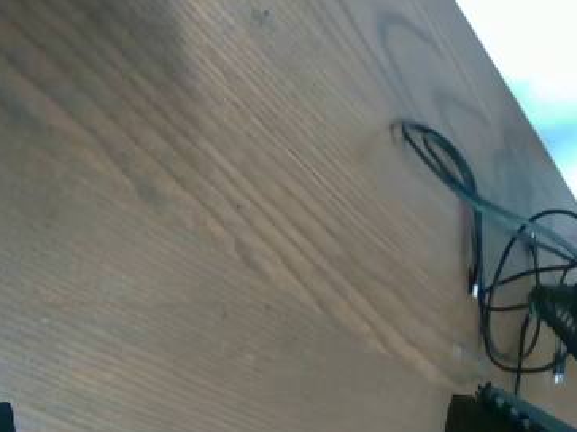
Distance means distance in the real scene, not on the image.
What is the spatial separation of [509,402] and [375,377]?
380 millimetres

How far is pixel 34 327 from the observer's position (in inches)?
9.61

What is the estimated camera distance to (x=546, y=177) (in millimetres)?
713

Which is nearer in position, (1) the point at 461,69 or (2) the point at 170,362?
(2) the point at 170,362

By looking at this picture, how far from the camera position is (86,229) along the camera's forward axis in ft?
0.87

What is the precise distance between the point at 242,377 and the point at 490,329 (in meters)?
0.37

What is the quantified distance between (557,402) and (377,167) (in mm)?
518

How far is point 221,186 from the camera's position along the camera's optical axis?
1.084 feet

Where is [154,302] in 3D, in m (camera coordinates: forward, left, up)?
(0.294, 0.079, -0.051)

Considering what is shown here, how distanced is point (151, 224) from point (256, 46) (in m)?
0.14

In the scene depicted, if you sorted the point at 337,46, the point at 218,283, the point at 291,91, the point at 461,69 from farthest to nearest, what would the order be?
1. the point at 461,69
2. the point at 337,46
3. the point at 291,91
4. the point at 218,283

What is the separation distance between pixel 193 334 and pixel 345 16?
27.5cm

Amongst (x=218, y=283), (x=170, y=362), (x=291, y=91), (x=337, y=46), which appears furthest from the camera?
(x=337, y=46)

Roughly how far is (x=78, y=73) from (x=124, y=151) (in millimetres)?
47

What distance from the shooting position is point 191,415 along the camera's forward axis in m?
0.31

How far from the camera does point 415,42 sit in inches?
19.39

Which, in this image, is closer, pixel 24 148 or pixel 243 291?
pixel 24 148

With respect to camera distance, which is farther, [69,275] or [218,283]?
[218,283]

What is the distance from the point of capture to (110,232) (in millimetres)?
275

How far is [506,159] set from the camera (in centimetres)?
62.7

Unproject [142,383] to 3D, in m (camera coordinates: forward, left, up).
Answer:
(0.288, 0.085, -0.097)

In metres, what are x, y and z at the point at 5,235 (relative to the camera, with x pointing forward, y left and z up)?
(0.235, 0.137, -0.009)

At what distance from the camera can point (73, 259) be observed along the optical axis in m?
0.26
